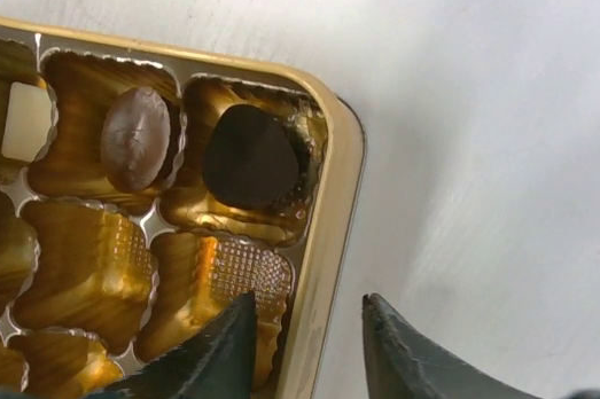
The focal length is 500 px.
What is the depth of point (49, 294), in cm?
16.7
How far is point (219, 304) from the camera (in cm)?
19.2
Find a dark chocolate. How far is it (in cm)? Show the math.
Location: (249, 154)
Opposite edges: (230, 206), (274, 118)
Size in the image = √((274 - 230)² + (206 - 118)²) = 98 px
Actual size ≈ 3.1 cm
Depth = focal length · actual size / size in the image = 500 · 3.1 / 98 = 15.8 cm
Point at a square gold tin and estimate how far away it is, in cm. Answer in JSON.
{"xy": [185, 250], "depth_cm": 16.8}
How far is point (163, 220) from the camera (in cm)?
14.5
